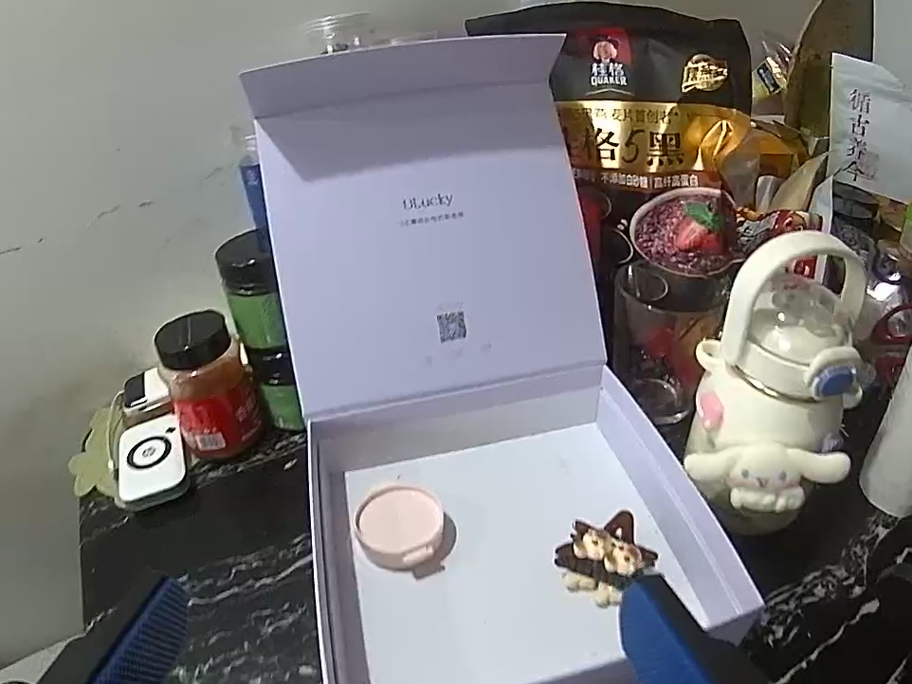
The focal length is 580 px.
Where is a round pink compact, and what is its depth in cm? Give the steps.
Location: (400, 523)
Endpoints: (354, 526), (444, 526)
Size in pixels = 444 - 354 = 90 px
True size ~ 5.8 cm
Depth = focal length * true size / size in pixels = 580 * 5.8 / 90 = 37.4 cm
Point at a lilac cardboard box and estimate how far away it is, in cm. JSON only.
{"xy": [421, 194], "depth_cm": 39.0}
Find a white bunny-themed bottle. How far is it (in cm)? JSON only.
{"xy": [779, 382], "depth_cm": 26.8}
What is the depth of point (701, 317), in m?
0.375
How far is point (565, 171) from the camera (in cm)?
39.5
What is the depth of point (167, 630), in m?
0.100
